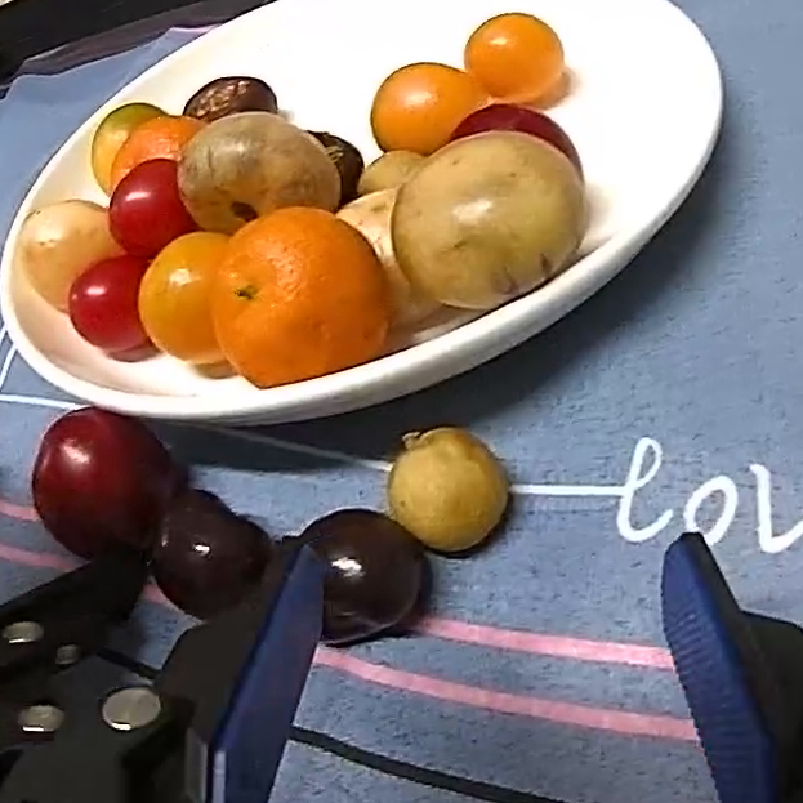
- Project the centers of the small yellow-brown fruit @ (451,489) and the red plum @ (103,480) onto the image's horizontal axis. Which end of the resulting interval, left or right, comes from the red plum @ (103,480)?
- Left.
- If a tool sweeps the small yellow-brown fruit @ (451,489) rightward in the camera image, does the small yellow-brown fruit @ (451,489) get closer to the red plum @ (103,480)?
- No.
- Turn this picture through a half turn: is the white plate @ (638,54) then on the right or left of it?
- Left.
